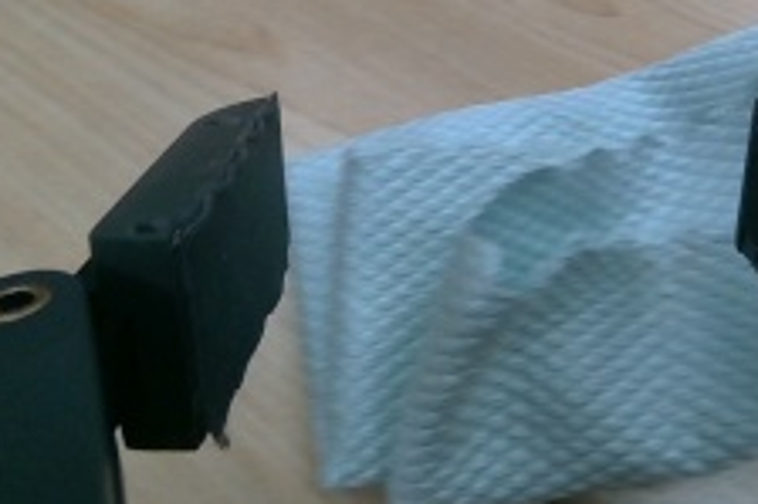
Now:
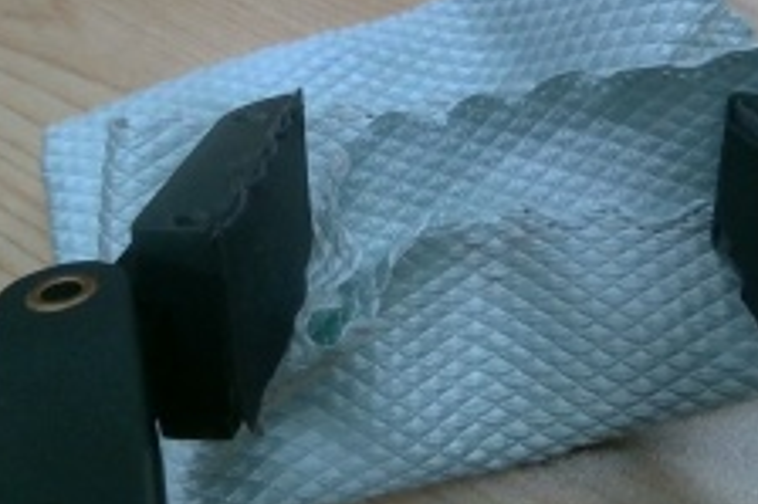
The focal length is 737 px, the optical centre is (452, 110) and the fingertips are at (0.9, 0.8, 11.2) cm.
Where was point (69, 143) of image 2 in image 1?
[307, 171]
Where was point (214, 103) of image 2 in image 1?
[434, 146]
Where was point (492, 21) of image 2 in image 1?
[669, 97]
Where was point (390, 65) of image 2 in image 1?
[580, 128]
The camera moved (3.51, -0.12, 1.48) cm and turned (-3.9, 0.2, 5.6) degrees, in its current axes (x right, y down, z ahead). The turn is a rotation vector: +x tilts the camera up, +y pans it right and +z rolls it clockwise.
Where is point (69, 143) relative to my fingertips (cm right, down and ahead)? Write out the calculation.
Match in image 1: (307, 171)
Lens distortion: small
Corrected for the turn = (307, 171) rotated by (3.9, -0.2, -5.6) degrees = (309, 135)
Disparity in x = 309 - 69 = 240 px
Pixels from centre = 309 - 452 = -143 px
Depth = (focal length * move right - pixels from centre * move ahead) / disparity = (737 * 3.51 - (-143) * 1.48) / 240 = (2586.87 - (-211.64)) / 240 = 2798.51 / 240 = 11.7 cm
Right of the camera = (x - centre x) * depth / focal length = (69 - 452) * 11.7 / 737 = -6.1 cm
Down from the camera = (y - centre y) * depth / focal length = (143 - 110) * 11.7 / 737 = 0.5 cm
Offset = (right, down, depth) - fingertips = (-6.1, 0.5, 11.7) - (0.9, 0.8, 11.2) = (-7.0, -0.3, 0.5) cm
Between the fingers? no
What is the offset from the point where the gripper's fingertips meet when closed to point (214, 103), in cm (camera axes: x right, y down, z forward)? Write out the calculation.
Match in image 1: (434, 146)
Lens distortion: small
Corrected for the turn = (434, 146) rotated by (3.9, -0.2, -5.6) degrees = (433, 98)
Disparity in x = 433 - 214 = 219 px
Pixels from centre = 433 - 452 = -19 px
Depth = (focal length * move right - pixels from centre * move ahead) / disparity = (737 * 3.51 - (-19) * 1.48) / 219 = (2586.87 - (-28.12)) / 219 = 2614.99 / 219 = 11.9 cm
Right of the camera = (x - centre x) * depth / focal length = (214 - 452) * 11.9 / 737 = -3.8 cm
Down from the camera = (y - centre y) * depth / focal length = (103 - 110) * 11.9 / 737 = -0.1 cm
Offset = (right, down, depth) - fingertips = (-3.8, -0.1, 11.9) - (0.9, 0.8, 11.2) = (-4.7, -0.9, 0.7) cm
Between the fingers? maybe
